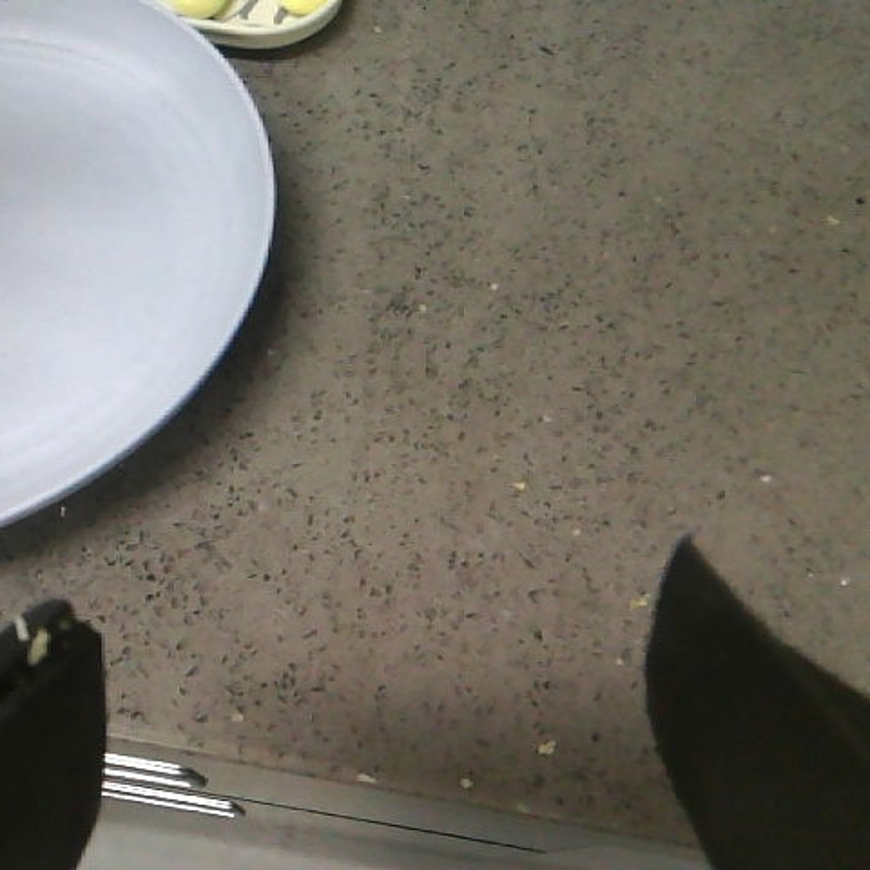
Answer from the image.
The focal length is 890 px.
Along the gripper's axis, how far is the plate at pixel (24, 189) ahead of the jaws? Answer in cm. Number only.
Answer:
22.0
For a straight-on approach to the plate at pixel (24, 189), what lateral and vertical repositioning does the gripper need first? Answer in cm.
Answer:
left: 11.8; up: 3.5
